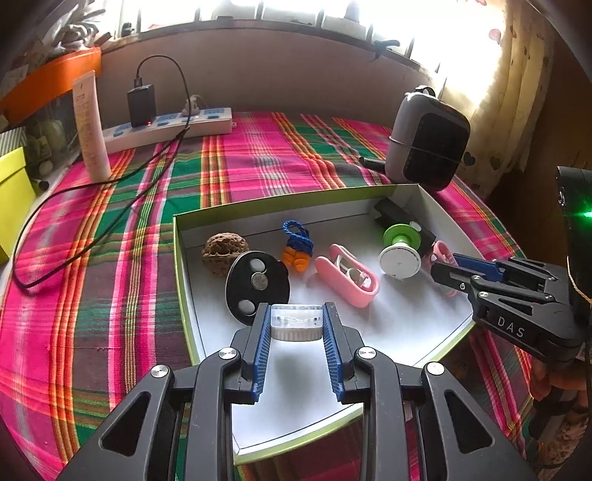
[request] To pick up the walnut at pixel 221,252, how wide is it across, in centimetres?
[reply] Around 2.9 cm across.
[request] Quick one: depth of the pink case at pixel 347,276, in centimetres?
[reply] It's 15.1 cm away.
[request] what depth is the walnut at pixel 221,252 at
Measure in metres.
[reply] Roughly 0.138 m from the viewpoint.
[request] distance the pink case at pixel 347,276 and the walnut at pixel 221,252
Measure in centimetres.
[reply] roughly 8.4 cm
